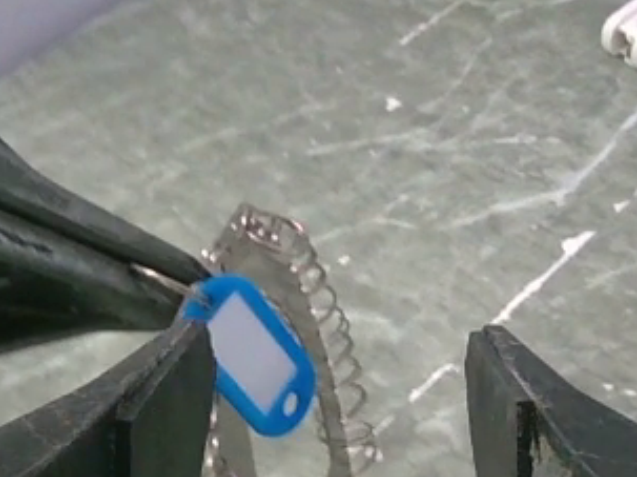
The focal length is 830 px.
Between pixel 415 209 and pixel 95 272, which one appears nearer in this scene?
pixel 95 272

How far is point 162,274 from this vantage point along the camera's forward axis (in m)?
0.184

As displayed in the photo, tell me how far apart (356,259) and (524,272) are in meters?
0.102

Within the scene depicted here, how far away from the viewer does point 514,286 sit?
455mm

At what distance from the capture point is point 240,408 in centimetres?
18.6

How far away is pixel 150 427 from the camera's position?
106mm

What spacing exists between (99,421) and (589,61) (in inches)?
20.32

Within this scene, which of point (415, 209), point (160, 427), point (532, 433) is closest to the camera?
point (532, 433)

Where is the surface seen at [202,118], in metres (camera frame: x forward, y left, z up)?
(0.628, 0.086, 0.090)

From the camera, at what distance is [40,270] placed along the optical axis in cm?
17.7

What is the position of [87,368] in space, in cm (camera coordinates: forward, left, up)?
(50.9, 13.9, -7.9)

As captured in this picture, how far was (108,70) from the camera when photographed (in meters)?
0.707

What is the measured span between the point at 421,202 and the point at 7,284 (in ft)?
1.163

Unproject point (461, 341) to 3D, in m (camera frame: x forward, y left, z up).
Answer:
(0.443, -0.077, -0.056)

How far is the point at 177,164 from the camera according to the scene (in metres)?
0.604

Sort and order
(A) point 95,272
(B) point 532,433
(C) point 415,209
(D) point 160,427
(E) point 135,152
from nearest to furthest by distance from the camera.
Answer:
(B) point 532,433
(D) point 160,427
(A) point 95,272
(C) point 415,209
(E) point 135,152

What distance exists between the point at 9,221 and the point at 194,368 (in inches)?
2.71

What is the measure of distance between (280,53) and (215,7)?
0.105 meters

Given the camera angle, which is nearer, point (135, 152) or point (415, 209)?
point (415, 209)

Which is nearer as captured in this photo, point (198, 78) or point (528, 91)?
point (528, 91)

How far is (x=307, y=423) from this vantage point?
17.25 inches

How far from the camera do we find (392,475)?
1.340 feet

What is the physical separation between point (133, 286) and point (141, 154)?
458mm
